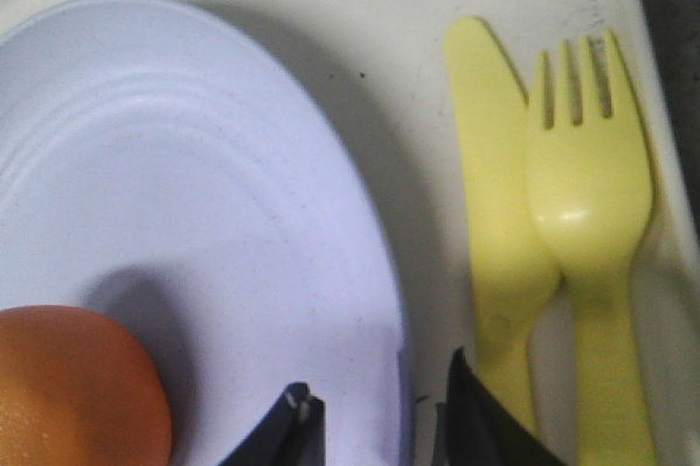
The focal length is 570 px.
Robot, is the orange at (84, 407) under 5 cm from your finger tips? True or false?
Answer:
False
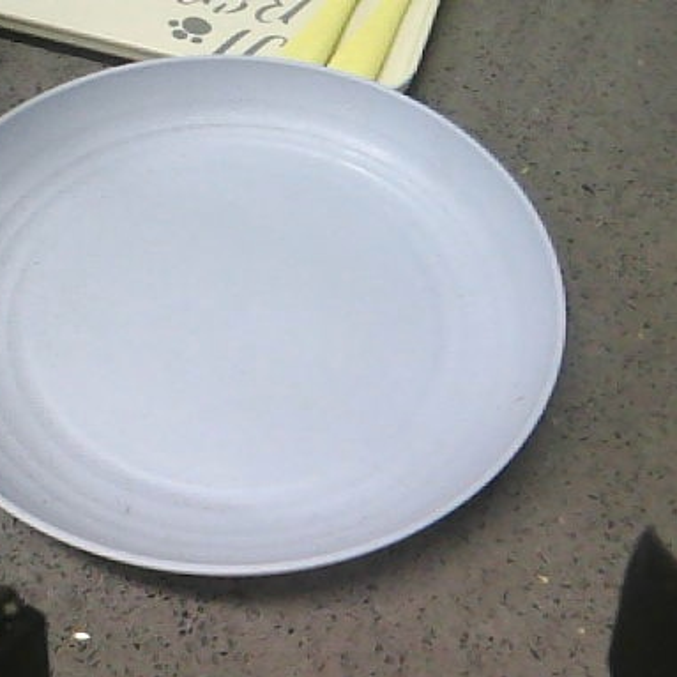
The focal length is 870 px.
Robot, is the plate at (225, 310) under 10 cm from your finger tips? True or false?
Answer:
False
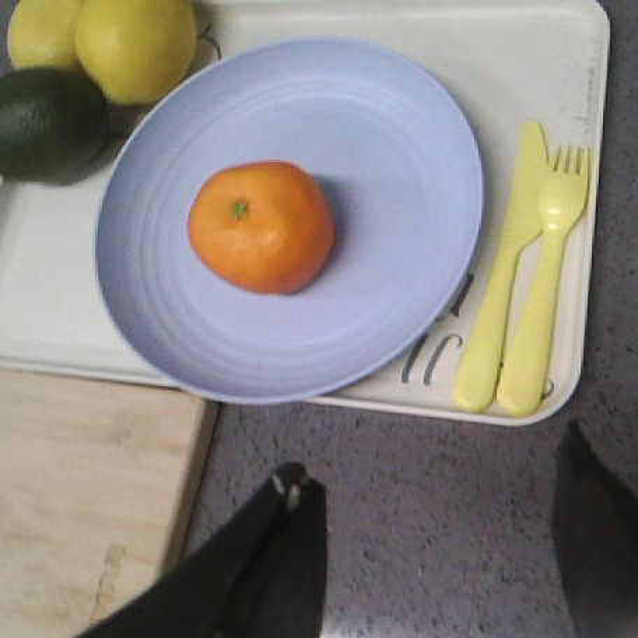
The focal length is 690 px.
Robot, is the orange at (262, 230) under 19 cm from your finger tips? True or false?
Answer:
False
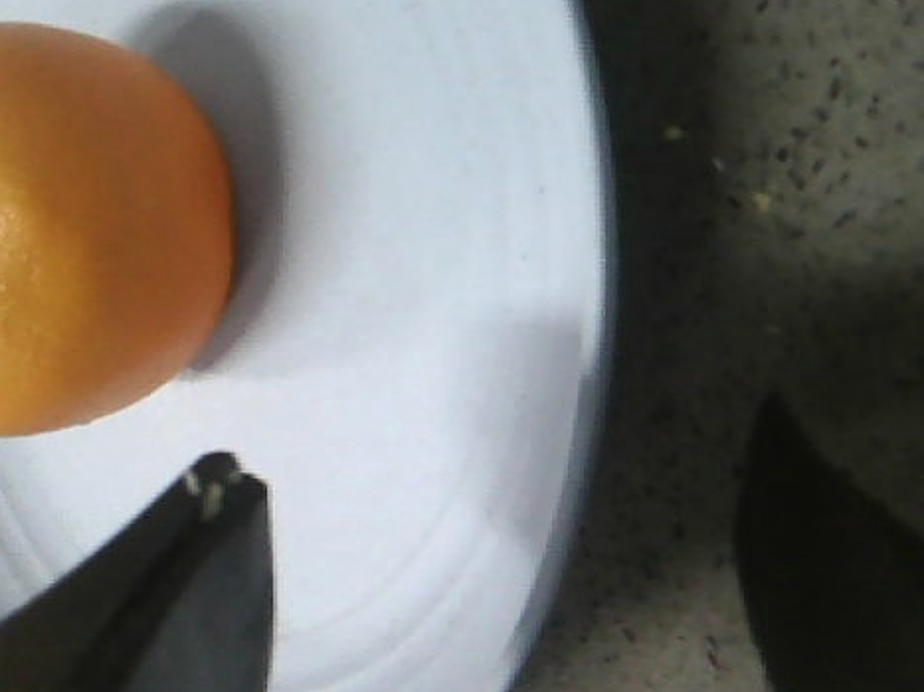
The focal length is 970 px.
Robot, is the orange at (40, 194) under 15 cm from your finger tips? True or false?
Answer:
True
